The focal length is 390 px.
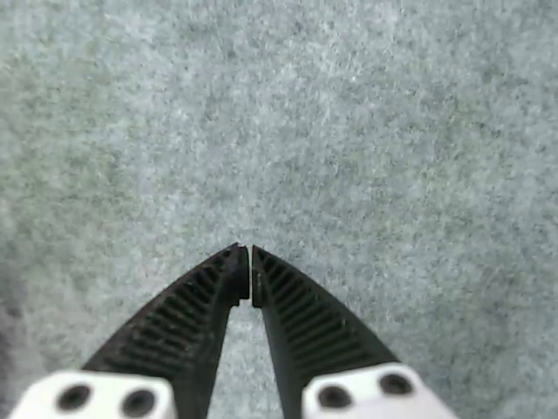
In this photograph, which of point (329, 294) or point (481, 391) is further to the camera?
point (481, 391)

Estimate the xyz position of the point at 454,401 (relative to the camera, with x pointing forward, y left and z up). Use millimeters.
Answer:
(157, -71, -78)

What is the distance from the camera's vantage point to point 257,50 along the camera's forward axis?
135 mm

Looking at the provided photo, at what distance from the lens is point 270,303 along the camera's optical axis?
0.107 meters

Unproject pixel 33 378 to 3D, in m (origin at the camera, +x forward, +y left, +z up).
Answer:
(0.153, 0.093, -0.067)

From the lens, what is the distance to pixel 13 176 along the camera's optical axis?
14.2cm

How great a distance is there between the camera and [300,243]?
14.7cm

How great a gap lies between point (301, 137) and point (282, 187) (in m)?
0.019

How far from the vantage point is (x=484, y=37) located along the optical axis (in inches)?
5.49

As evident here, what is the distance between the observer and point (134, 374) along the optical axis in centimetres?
8.0

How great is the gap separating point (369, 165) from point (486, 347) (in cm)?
8.6

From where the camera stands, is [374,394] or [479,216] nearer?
[374,394]

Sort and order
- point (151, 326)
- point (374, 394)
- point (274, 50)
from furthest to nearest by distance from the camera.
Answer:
point (274, 50) > point (151, 326) > point (374, 394)

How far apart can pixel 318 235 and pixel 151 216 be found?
6.2 cm

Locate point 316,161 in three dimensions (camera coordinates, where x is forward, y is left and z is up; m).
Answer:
(0.142, -0.015, 0.015)

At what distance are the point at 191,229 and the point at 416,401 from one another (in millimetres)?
95

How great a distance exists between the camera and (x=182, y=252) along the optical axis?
14.6cm

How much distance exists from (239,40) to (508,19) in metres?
0.095

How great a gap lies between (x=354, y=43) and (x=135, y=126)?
0.081 meters

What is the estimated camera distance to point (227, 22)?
0.435 ft

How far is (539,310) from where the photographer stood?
156mm

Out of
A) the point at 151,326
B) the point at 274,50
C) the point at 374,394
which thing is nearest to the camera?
the point at 374,394

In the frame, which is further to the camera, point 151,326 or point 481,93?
point 481,93
